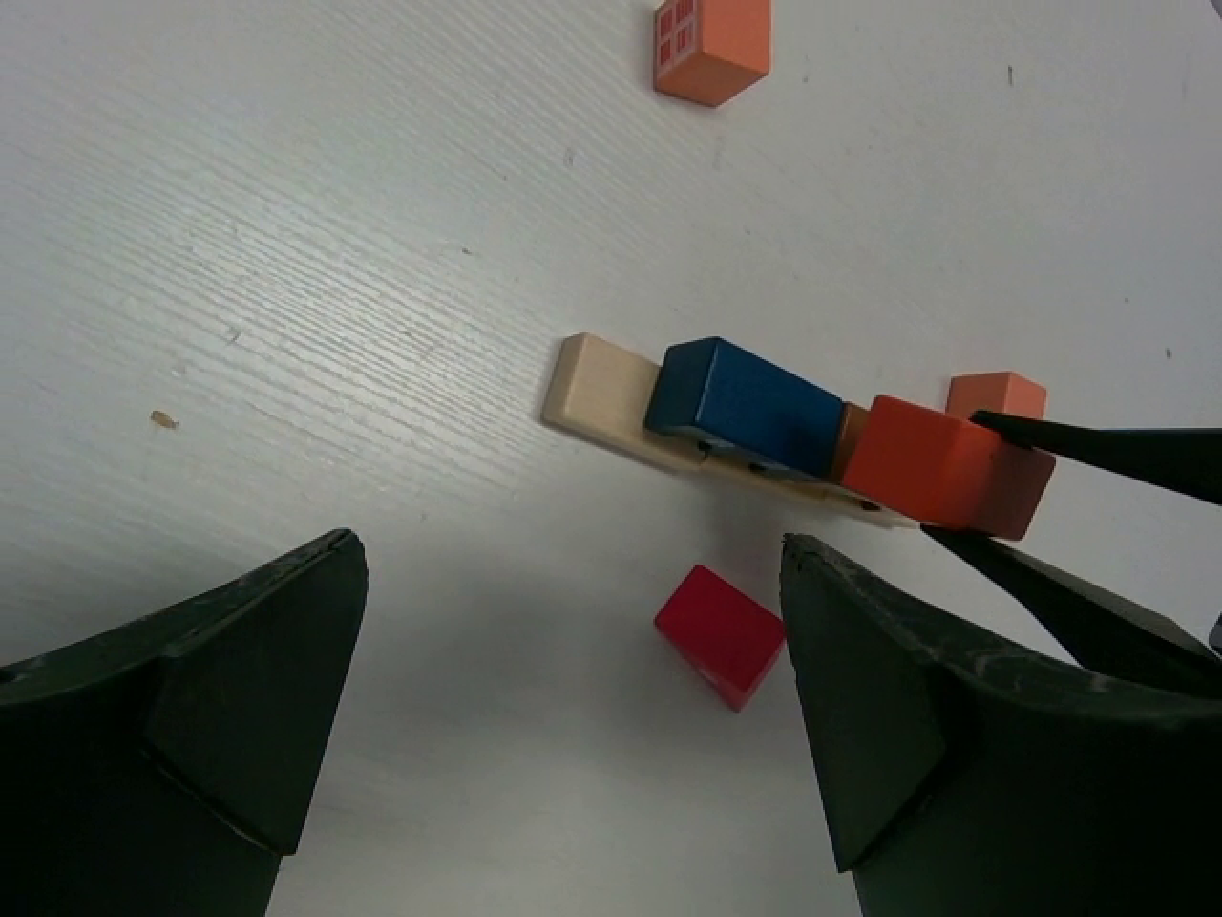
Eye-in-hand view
For the pale tan block at [600, 390] to get to the red-orange block at [923, 463], it must be dragged across the image to the right.
If the red-orange block at [923, 463] were picked up and set down at the red block at [722, 631], it would have traveled across the image to the left.
Shifting the pale tan block at [600, 390] onto where the blue block at [722, 400] is means going, along the camera's axes, 38mm to the right, 4mm down and 13mm back.
Considering only the image's vertical axis, the way the red block at [722, 631] lies from the red-orange block at [923, 463] is down.
